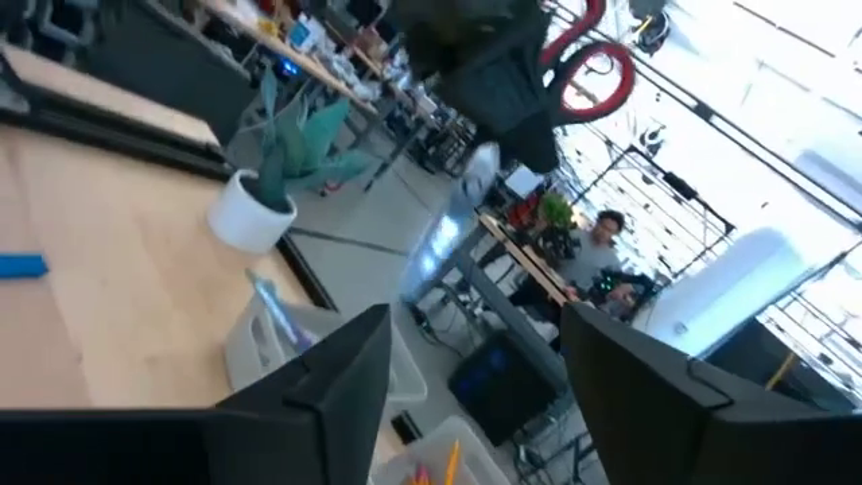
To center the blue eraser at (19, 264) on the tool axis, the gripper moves 13.3 in left and 3.1 in down.
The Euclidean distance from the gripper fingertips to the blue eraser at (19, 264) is 16.2 in.
